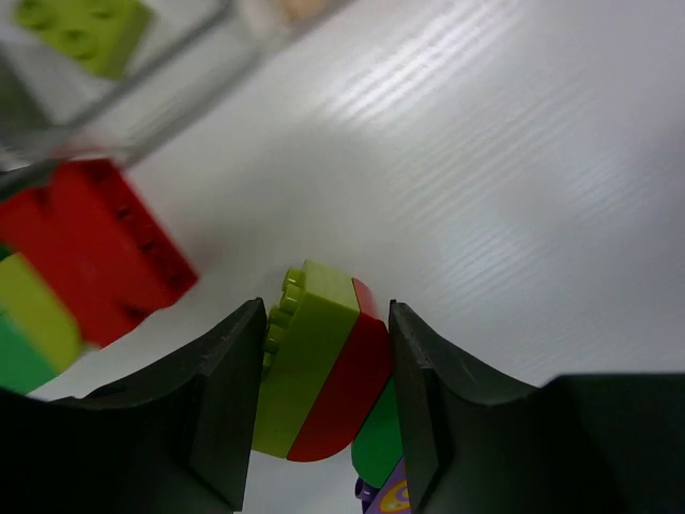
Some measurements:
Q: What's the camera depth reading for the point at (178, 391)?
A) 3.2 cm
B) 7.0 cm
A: B
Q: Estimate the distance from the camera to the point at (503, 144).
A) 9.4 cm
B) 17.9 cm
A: B
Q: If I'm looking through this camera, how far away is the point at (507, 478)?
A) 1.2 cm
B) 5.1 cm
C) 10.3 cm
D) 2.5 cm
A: B
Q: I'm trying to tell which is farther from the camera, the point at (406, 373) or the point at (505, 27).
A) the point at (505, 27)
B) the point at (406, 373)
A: A
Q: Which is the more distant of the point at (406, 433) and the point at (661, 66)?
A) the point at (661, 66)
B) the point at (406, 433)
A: A
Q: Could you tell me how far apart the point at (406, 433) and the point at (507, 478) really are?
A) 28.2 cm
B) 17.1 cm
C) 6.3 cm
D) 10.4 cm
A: C
